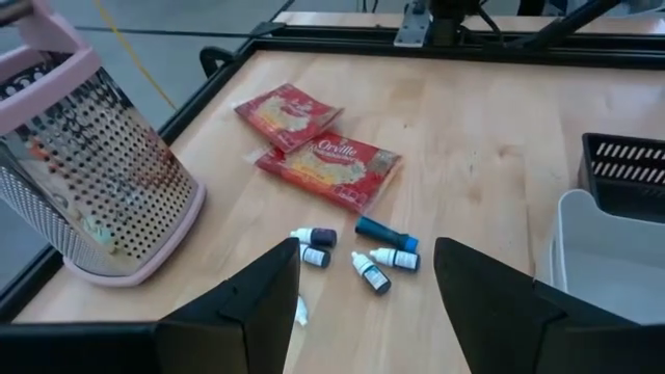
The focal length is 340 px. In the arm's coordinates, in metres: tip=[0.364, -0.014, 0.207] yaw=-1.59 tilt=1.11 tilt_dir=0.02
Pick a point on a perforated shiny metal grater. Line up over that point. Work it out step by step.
Perforated shiny metal grater: at (98, 186)
Spot straight below the gripper: below the picture
Offset right in the picture ≈ -0.221 m
Offset up in the picture ≈ 0.138 m
Picture right, in the arm's axes = (cos(yaw), sin(yaw)) = (cos(-1.59), sin(-1.59)) = (-0.019, -1.000)
Picture up, in the arm's axes = (-sin(yaw), cos(yaw)) = (1.000, -0.019)
Move = offset right × picture right + offset up × picture up = -0.221 × (-0.019, -1.000) + 0.138 × (1.000, -0.019) = (0.142, 0.218) m
New position = tip + move = (0.364, -0.014) + (0.142, 0.218) = (0.506, 0.204) m
Distance to move = √(0.142² + 0.218²) = 0.260 m
Lined up before the move (within 0.02 m)? 0.260 ≥ 0.02, so no
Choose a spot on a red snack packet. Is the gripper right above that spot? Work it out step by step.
Red snack packet: at (285, 113)
Spot straight below the gripper: below the picture
Offset right in the picture ≈ -0.098 m
Offset up in the picture ≈ 0.358 m
Picture right, in the arm's axes = (cos(yaw), sin(yaw)) = (cos(-1.59), sin(-1.59)) = (-0.019, -1.000)
Picture up, in the arm's axes = (-sin(yaw), cos(yaw)) = (1.000, -0.019)
Move = offset right × picture right + offset up × picture up = -0.098 × (-0.019, -1.000) + 0.358 × (1.000, -0.019) = (0.360, 0.091) m
New position = tip + move = (0.364, -0.014) + (0.360, 0.091) = (0.724, 0.077) m
Distance to move = √(0.360² + 0.091²) = 0.371 m
Lined up (within 0.02 m)? 0.371 ≥ 0.02, so no
